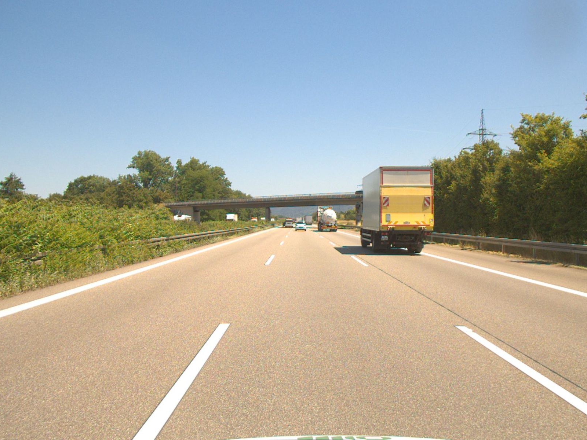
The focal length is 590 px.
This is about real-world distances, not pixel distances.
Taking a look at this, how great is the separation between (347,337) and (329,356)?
1160mm

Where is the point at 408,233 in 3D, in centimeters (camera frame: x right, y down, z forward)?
(581, 65, 2976)

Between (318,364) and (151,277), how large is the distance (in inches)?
402

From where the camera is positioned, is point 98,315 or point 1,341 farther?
point 98,315

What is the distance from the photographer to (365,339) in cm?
750

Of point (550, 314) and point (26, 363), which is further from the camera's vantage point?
point (550, 314)

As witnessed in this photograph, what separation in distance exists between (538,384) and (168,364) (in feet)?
12.2

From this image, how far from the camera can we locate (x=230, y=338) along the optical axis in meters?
7.78

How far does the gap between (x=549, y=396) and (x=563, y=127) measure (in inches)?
1083

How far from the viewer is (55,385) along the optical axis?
213 inches

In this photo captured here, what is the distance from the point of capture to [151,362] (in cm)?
643

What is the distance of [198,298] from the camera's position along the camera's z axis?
11.6 m

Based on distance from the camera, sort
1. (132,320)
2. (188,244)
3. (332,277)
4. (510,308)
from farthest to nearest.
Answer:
(188,244), (332,277), (510,308), (132,320)

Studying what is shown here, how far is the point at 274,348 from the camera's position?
713 centimetres

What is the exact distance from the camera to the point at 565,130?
106ft

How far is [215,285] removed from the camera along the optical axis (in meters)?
13.9

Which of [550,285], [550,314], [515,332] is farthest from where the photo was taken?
[550,285]

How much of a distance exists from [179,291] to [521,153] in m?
26.1

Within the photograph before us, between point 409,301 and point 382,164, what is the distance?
15956 millimetres

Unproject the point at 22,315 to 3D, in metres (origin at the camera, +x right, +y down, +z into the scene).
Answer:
(-4.24, 1.43, 9.41)

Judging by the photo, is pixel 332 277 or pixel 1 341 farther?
pixel 332 277

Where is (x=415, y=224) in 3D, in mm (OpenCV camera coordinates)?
(5454, 209, 26389)

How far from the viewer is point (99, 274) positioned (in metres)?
16.6
